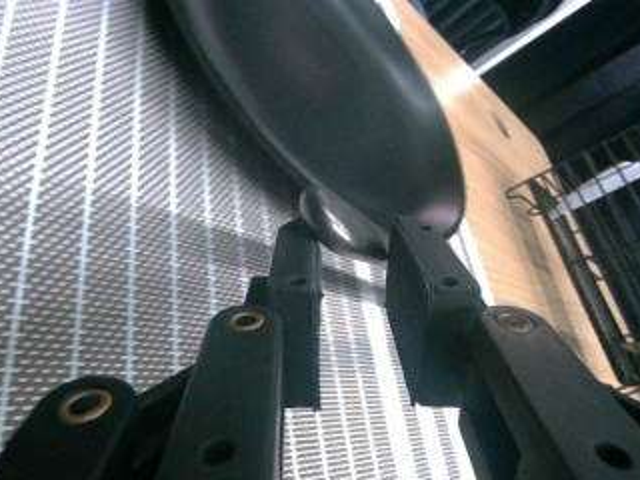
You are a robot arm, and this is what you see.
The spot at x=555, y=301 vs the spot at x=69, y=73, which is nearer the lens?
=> the spot at x=69, y=73
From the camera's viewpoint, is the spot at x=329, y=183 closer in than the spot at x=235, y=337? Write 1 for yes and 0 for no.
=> 0
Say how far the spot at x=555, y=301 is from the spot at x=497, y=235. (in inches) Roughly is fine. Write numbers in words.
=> four inches
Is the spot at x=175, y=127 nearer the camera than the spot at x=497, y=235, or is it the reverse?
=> the spot at x=175, y=127
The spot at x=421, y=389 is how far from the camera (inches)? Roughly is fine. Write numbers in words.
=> three inches
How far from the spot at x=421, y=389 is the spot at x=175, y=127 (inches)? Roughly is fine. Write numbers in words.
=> five inches
